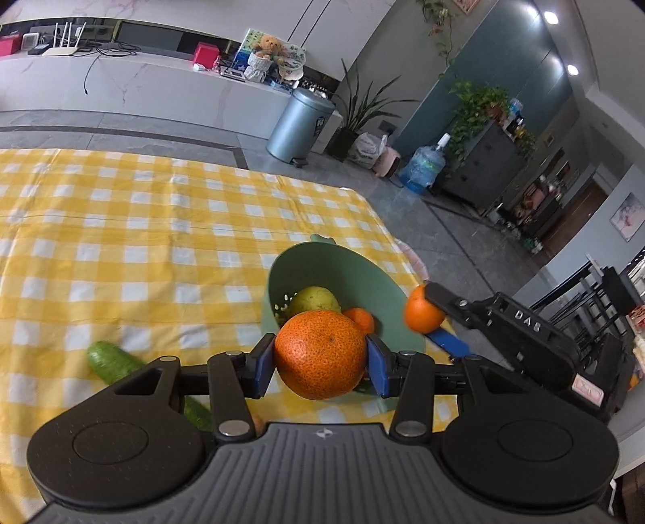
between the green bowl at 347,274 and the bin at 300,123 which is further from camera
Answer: The bin
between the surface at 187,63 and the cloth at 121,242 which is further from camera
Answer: The surface at 187,63
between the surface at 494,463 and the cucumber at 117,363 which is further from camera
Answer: The cucumber at 117,363
